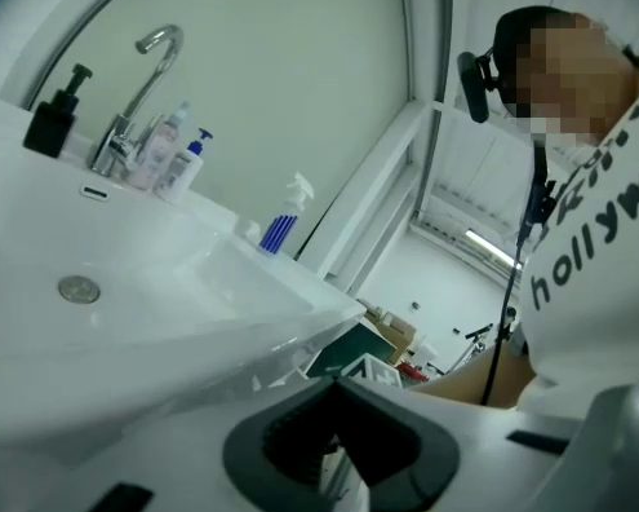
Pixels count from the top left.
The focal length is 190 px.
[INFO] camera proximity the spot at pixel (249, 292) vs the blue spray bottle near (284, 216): spot at pixel (249, 292)
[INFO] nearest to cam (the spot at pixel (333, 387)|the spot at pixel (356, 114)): spot at pixel (333, 387)
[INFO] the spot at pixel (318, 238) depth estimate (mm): 1502
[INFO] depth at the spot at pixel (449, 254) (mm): 3597
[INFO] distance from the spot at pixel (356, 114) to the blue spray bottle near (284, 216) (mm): 1023
